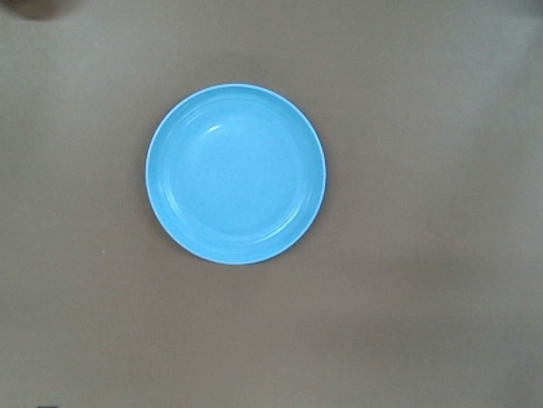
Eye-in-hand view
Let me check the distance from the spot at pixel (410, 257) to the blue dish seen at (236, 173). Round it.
23 centimeters

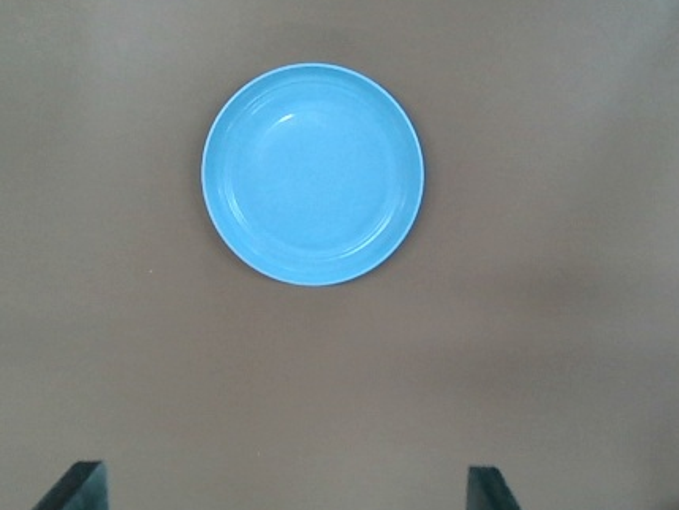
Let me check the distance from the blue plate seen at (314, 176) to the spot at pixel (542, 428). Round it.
34 centimeters

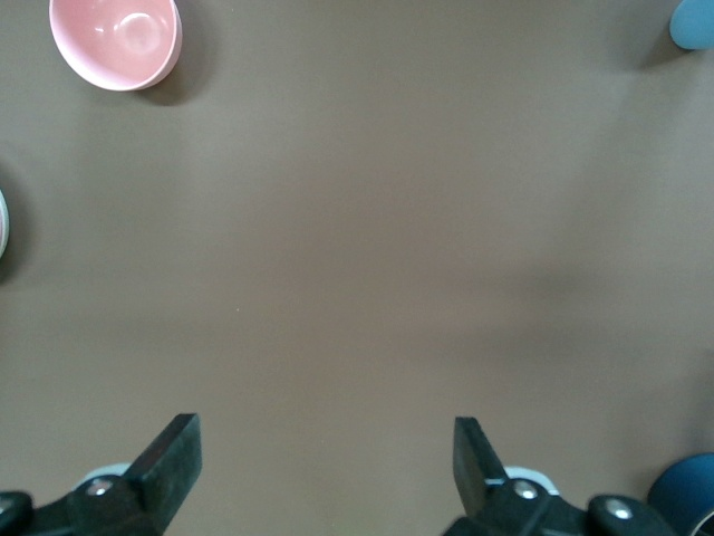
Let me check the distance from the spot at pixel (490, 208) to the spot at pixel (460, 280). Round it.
10 centimeters

